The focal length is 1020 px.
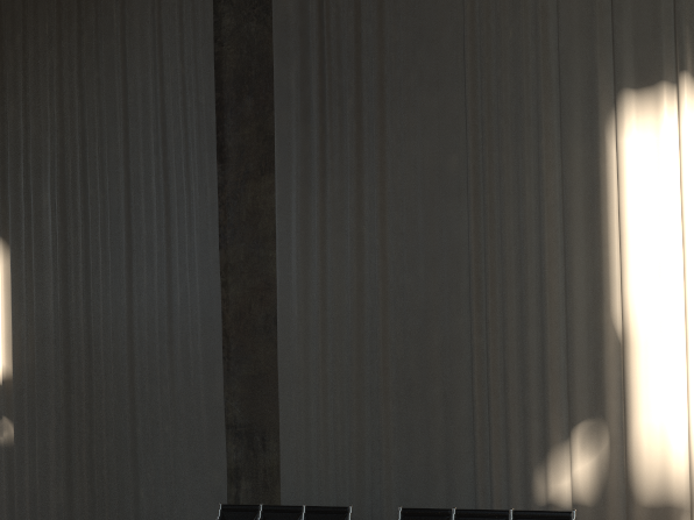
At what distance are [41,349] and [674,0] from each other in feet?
30.7

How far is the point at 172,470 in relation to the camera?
1231 centimetres

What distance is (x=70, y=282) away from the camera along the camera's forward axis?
14.1m

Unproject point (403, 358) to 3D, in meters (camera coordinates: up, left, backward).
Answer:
(-0.99, -0.57, -10.32)

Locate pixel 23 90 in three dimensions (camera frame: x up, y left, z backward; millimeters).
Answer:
(2261, 4399, -15035)

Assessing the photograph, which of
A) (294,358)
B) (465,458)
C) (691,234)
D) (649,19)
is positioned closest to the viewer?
(691,234)

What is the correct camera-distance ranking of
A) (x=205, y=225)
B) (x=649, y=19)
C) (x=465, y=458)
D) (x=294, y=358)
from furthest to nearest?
(x=205, y=225)
(x=294, y=358)
(x=465, y=458)
(x=649, y=19)

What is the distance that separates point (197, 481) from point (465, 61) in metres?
5.69

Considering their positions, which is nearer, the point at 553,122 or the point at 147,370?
the point at 553,122

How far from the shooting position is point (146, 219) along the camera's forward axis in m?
13.1

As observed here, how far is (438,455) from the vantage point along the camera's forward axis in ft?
32.4

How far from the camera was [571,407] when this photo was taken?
897 centimetres

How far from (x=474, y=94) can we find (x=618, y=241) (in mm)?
2134

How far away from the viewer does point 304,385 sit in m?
11.1

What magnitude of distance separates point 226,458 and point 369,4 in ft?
17.4

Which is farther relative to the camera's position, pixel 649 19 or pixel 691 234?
pixel 649 19

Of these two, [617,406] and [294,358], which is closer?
[617,406]

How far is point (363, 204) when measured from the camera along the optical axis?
431 inches

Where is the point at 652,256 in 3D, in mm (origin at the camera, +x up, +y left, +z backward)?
(40, -2623, -8732)

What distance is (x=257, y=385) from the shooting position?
11.8 meters

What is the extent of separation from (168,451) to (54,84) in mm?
5329

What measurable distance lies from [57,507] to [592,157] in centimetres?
861

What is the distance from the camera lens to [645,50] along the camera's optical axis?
9040 mm
